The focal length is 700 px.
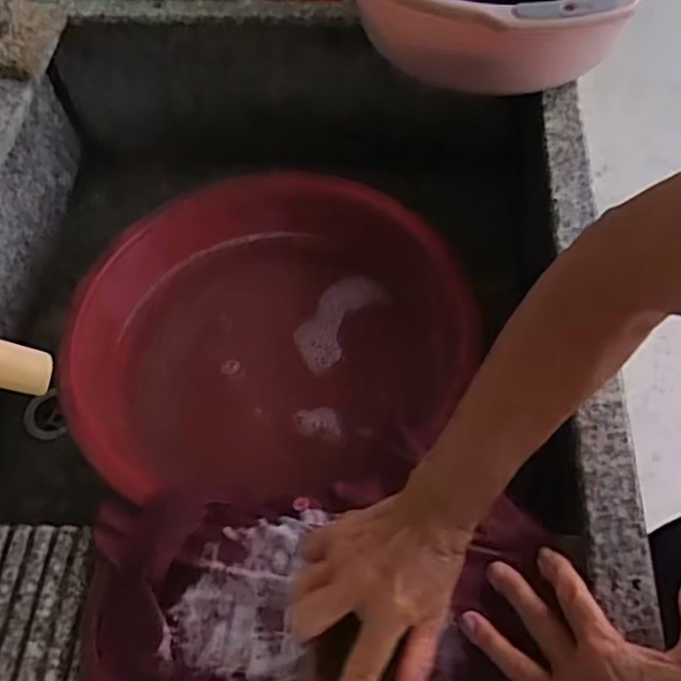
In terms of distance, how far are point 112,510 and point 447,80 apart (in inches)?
18.48

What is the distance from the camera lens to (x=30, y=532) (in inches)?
21.41

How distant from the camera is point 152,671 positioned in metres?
0.467

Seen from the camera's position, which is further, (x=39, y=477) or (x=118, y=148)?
(x=118, y=148)

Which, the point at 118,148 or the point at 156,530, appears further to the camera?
the point at 118,148

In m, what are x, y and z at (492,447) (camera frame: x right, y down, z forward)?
(0.090, 0.064, 0.414)

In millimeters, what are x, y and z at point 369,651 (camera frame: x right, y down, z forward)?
(17, 182, 406)

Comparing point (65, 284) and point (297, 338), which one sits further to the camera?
point (65, 284)

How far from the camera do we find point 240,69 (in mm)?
783

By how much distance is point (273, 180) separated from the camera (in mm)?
703

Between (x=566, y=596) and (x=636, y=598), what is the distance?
0.044 metres

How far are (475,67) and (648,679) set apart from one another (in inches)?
18.82

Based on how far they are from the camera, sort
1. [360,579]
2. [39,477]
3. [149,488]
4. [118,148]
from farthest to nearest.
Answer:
[118,148], [39,477], [149,488], [360,579]

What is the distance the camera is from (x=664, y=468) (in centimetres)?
128.2

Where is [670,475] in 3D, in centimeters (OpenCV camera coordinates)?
(60.7, 24.8, 127.7)

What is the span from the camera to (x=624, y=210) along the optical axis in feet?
1.161

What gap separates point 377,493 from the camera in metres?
0.540

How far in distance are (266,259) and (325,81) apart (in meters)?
0.224

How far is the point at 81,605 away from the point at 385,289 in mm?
397

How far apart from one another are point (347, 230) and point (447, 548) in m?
0.375

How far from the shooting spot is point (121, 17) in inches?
28.69

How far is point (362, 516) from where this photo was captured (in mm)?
459

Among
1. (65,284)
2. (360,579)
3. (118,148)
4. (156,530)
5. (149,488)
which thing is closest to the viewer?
(360,579)
